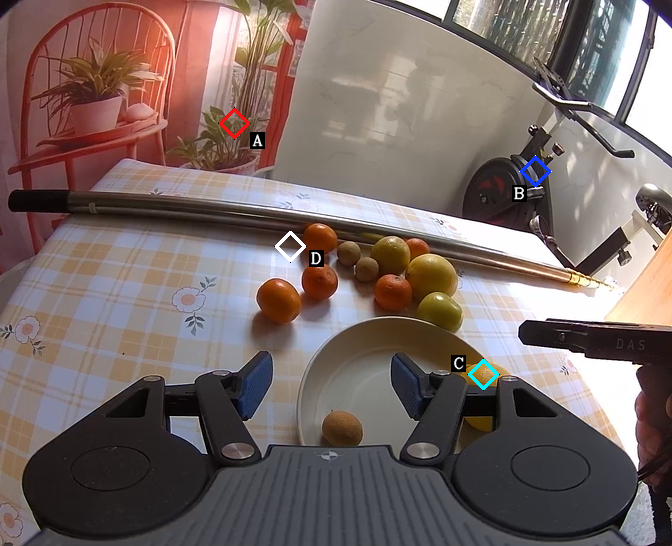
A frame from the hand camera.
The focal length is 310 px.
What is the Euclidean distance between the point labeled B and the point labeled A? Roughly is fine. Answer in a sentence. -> I get 1178 millimetres.
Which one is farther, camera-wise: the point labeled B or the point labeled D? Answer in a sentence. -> I think the point labeled B.
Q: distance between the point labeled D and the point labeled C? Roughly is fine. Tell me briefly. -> Estimated: 245 millimetres.
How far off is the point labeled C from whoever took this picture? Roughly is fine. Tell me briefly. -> 225 millimetres.
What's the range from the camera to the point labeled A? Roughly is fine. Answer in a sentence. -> Its depth is about 894 millimetres.
